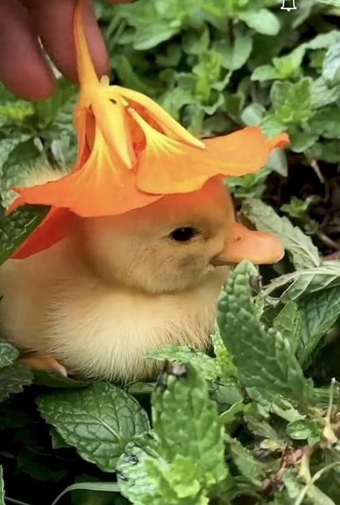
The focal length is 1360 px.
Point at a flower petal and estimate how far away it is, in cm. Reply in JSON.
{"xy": [197, 163], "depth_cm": 31.9}
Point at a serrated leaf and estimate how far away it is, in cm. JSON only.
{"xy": [257, 341], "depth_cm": 27.6}
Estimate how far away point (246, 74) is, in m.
0.44
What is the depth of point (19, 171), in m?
0.38
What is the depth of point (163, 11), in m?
0.44
